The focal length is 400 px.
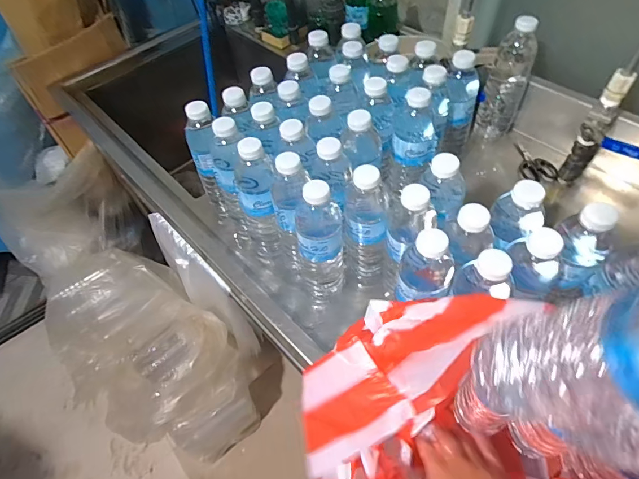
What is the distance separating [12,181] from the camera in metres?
1.113

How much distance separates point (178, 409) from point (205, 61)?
97.4cm

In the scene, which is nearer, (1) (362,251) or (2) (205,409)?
(1) (362,251)

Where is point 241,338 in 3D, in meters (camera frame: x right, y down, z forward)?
(-0.237, 0.300, 1.207)

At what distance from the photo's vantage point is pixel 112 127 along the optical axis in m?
0.885

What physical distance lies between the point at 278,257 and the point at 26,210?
912 millimetres

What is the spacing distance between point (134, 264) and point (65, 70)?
555 mm

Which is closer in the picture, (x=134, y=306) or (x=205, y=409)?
(x=205, y=409)

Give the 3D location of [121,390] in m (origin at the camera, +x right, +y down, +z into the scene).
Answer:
(-0.598, 0.455, 1.196)

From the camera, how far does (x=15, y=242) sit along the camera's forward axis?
1216 millimetres

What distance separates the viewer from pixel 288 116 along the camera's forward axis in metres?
0.637

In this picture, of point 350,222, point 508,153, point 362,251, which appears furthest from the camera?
point 508,153

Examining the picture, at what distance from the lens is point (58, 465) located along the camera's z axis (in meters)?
1.308

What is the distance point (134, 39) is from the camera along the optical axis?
3.928ft

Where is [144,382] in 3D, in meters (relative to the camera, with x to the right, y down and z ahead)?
(-0.550, 0.450, 1.245)

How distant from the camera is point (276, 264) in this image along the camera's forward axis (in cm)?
64.7

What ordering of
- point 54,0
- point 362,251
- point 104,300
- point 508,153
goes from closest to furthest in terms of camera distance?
point 362,251, point 508,153, point 54,0, point 104,300

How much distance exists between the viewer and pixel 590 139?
1.898 feet

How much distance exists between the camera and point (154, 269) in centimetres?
124.2

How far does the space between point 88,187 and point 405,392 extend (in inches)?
48.90

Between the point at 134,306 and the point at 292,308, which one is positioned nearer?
the point at 292,308

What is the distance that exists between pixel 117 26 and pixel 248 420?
1181 millimetres

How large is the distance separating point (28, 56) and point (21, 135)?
0.277 m
